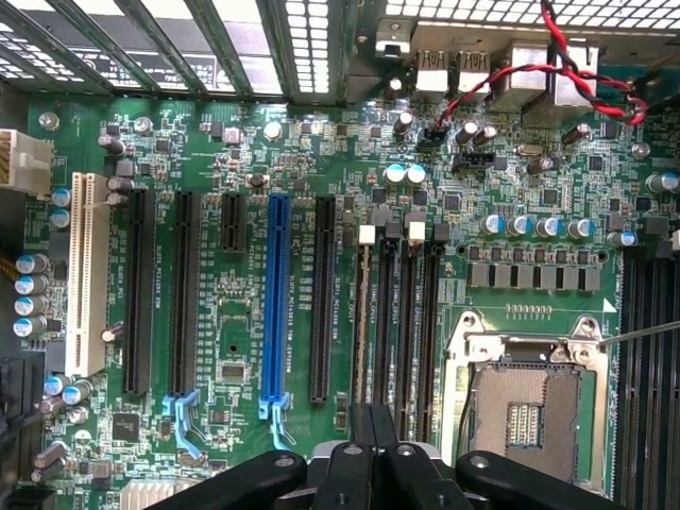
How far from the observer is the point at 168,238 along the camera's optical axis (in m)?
0.190

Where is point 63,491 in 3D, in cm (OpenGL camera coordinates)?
(-12.6, -10.6, -18.9)

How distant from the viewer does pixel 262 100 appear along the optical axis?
0.621 feet

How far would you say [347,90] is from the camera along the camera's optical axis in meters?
0.188

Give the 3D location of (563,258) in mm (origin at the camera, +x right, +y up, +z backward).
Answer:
(105, 1, -194)

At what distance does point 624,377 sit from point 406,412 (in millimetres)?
104

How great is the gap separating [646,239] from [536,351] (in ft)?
0.243

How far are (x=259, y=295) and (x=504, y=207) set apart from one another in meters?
0.120

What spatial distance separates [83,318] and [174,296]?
0.038 m

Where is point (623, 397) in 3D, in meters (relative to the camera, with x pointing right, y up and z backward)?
(0.134, -0.065, -0.195)

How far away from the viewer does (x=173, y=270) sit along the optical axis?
0.187m

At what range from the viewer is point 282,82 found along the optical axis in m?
0.169

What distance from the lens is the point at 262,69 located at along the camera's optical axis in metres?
0.164

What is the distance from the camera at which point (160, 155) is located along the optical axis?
0.624ft

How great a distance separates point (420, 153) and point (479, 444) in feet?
0.452

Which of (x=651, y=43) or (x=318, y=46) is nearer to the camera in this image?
(x=318, y=46)

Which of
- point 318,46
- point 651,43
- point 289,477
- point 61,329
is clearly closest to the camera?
point 289,477

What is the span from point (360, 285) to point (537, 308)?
3.27 inches

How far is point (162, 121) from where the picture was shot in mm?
190

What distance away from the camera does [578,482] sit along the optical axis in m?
0.194

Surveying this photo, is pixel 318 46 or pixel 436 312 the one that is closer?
pixel 318 46

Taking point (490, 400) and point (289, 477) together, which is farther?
point (490, 400)

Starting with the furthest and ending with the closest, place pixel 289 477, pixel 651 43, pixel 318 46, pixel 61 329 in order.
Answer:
pixel 61 329 → pixel 651 43 → pixel 318 46 → pixel 289 477
